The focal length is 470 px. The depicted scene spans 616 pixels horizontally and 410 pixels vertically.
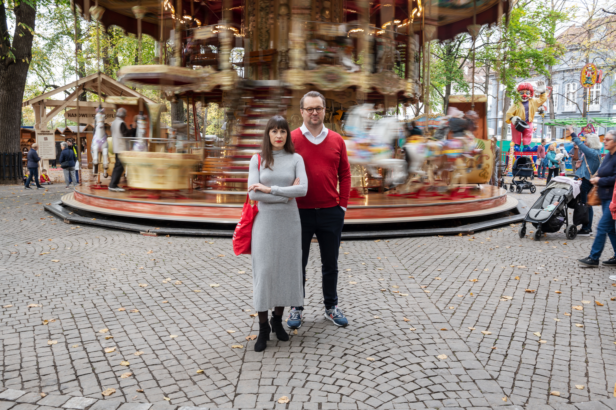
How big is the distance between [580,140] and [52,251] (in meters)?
9.31

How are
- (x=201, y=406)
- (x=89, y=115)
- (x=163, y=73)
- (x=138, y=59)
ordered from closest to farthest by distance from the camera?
(x=201, y=406)
(x=163, y=73)
(x=138, y=59)
(x=89, y=115)

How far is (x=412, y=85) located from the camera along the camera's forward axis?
12.0 m

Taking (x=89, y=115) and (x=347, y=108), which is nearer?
(x=347, y=108)

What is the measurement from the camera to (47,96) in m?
22.0

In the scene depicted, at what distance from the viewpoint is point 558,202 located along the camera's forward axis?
29.0 ft

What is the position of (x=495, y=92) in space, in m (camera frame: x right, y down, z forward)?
(23.24, -14.01, 57.88)

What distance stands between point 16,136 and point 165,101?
6.28 meters

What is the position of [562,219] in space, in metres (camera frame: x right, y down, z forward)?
(4.91, 0.28, 9.00)

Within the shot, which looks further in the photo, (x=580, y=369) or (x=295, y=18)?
(x=295, y=18)

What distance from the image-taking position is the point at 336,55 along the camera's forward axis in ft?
35.5

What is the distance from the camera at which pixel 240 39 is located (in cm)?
1548

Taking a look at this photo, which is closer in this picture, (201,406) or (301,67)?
(201,406)

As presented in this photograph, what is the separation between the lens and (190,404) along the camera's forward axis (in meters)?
3.09

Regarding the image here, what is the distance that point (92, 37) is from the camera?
27688 mm

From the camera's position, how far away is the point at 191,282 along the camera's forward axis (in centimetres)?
586

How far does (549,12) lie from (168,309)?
90.2 feet

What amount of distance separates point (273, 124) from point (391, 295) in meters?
2.70

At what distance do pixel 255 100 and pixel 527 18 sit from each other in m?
21.9

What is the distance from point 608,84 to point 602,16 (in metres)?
29.5

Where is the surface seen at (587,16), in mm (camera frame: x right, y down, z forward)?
(12064, -8149, 20172)

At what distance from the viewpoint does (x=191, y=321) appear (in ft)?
15.1

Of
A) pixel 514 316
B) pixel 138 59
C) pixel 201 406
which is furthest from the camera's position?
pixel 138 59
